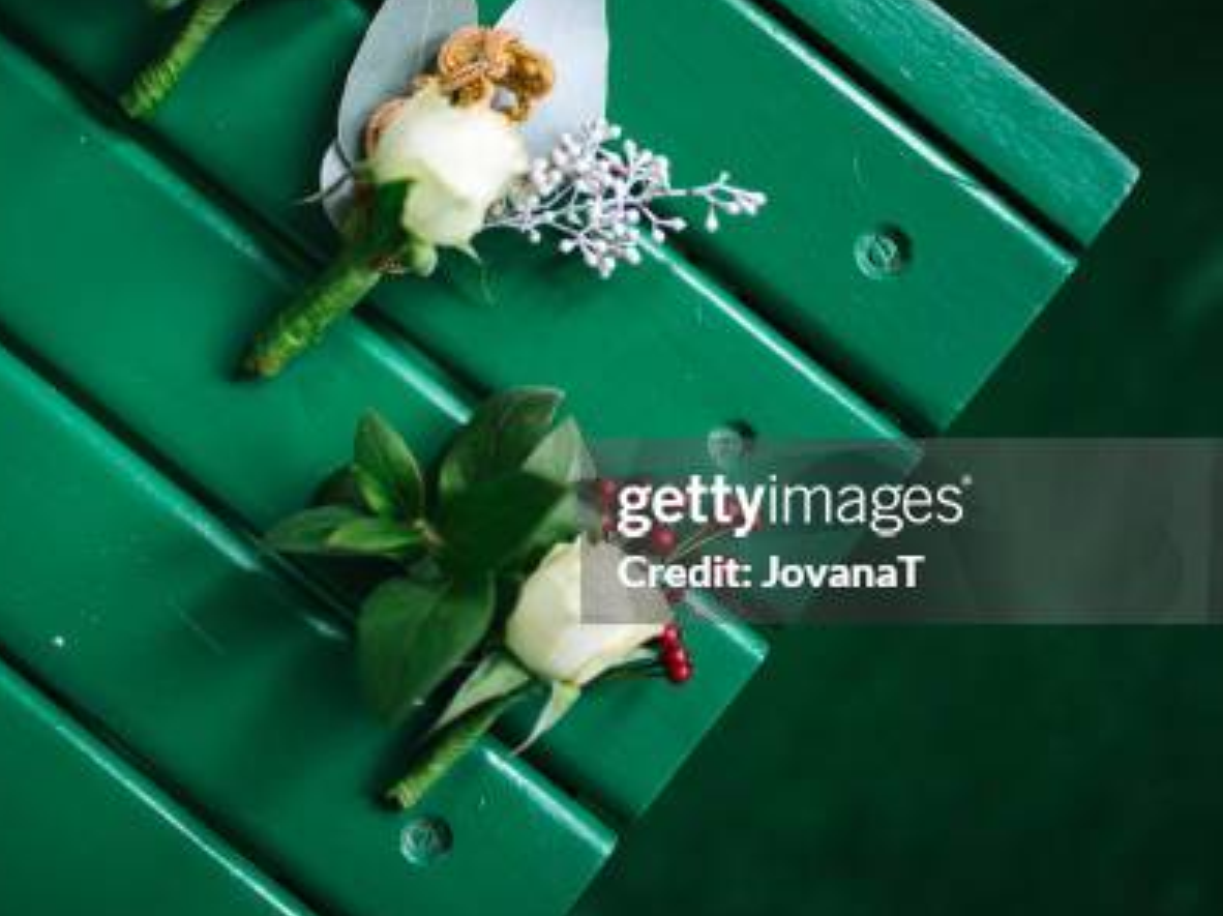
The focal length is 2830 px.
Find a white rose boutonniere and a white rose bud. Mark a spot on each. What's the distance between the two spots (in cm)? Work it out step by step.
White rose boutonniere: pixel (485, 144), depth ~ 59.7 cm
White rose bud: pixel (448, 166), depth ~ 59.4 cm
Difference across the image ~ 0.9 cm
Depth difference = 59.7 - 59.4 = 0.3 cm
Straight-line distance = sqrt(difference across the image**2 + depth difference**2) = sqrt(0.9**2 + 0.3**2) = 0.9 cm
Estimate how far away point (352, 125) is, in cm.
62.8
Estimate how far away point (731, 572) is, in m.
0.640
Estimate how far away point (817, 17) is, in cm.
63.9
